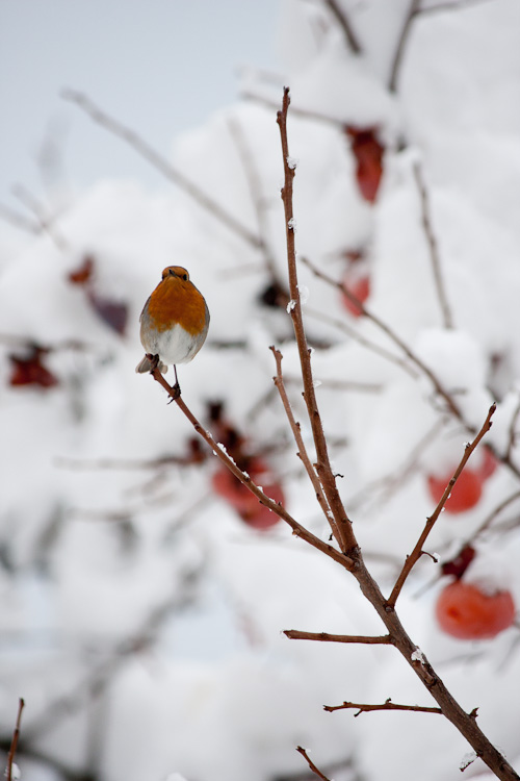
Edge to edge, the robin located at (173, 323) spans 63 mm.
